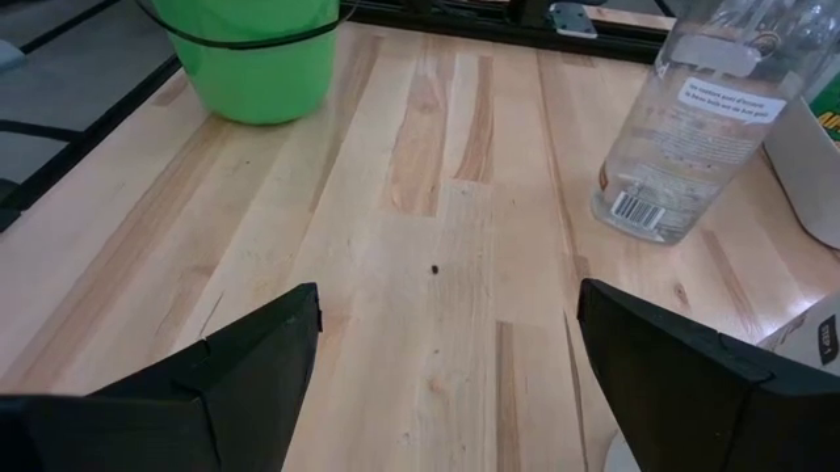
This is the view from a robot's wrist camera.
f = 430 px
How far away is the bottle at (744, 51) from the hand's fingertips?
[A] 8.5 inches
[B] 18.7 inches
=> [A]
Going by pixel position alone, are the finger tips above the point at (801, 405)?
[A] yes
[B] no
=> [A]
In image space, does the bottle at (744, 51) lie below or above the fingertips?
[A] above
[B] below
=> [A]
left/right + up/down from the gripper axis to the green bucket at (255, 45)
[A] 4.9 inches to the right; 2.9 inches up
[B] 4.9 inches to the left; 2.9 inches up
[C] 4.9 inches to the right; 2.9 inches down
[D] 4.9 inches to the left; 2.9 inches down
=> [B]
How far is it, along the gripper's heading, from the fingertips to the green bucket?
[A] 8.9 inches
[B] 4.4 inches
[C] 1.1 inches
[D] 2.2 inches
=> [A]
